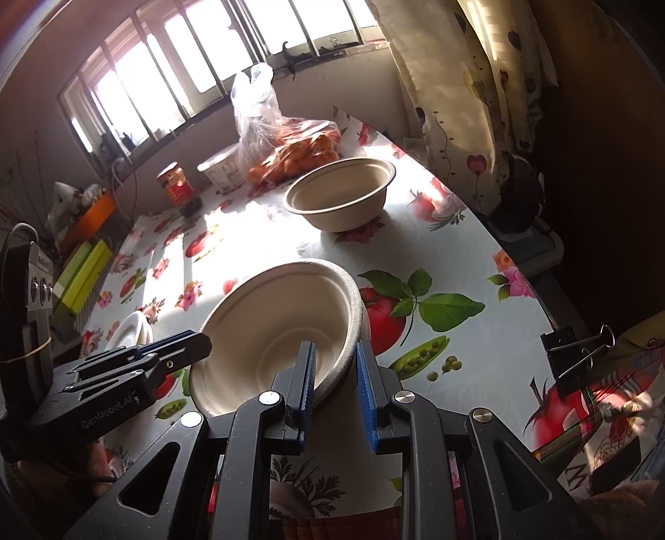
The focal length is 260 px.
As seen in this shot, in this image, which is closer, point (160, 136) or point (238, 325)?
point (238, 325)

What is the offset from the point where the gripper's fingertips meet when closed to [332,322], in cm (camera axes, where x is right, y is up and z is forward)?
(-0.1, 0.8, 5.1)

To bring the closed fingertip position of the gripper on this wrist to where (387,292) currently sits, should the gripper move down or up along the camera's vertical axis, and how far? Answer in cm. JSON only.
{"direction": "up", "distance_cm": 2.8}

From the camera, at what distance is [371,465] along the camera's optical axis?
131mm

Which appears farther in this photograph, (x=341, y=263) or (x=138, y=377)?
(x=341, y=263)

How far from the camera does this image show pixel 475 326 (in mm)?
167

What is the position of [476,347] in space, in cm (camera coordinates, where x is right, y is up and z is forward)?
(10.2, -4.6, 15.6)

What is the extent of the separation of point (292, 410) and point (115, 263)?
2.437ft

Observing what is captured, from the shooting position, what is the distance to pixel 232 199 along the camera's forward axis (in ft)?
1.65

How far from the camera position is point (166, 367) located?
5.02 inches

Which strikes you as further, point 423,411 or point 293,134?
point 293,134

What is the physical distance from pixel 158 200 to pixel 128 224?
0.18 m

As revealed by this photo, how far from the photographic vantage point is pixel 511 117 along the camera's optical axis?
0.53 meters

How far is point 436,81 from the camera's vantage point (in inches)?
13.43

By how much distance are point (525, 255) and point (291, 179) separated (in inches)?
23.93

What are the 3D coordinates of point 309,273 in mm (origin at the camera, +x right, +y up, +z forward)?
(-16, 6, 184)

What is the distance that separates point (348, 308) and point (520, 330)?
13.0 cm

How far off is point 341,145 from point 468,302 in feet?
1.44

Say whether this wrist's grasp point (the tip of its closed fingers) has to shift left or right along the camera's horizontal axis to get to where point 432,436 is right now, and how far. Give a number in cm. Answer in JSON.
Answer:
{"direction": "right", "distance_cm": 2.7}

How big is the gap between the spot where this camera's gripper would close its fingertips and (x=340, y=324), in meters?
0.04

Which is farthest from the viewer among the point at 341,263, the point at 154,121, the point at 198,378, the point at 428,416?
the point at 154,121

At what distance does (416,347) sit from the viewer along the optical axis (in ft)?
0.57

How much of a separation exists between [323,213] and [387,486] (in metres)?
0.23

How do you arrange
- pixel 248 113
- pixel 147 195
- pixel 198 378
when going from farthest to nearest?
pixel 147 195 → pixel 248 113 → pixel 198 378

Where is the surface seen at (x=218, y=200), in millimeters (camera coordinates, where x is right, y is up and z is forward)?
(-266, 191, 538)

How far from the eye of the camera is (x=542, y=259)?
1.705 ft

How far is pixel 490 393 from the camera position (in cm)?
13.2
